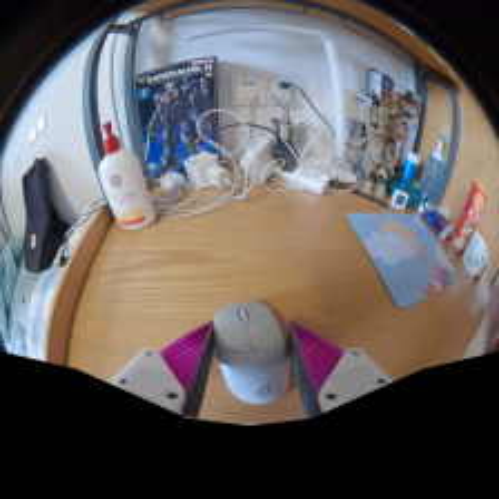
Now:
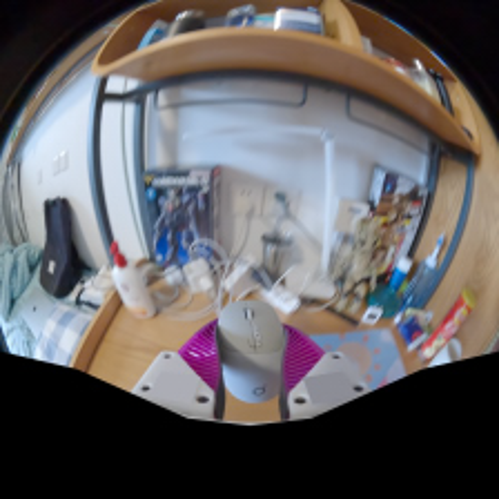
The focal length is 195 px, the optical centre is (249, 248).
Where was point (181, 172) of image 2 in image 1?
[179, 65]
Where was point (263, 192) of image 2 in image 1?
[267, 82]
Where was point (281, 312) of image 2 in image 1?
[312, 192]
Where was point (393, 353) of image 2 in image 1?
[431, 237]
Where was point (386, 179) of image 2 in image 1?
[383, 78]
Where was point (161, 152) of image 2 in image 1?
[152, 63]
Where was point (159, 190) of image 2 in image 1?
[154, 87]
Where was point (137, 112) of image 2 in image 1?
[129, 37]
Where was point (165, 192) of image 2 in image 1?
[162, 87]
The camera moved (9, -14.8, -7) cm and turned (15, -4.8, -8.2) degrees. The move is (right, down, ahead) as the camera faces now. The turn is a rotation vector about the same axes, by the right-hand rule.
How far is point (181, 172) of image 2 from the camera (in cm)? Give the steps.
Same point in image 1: (179, 65)
Lens distortion: too large to triangulate
Depth by eye: about 40.4 cm
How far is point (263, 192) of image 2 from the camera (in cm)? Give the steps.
Same point in image 1: (267, 82)
Lens distortion: too large to triangulate
Depth by eye: about 49.3 cm
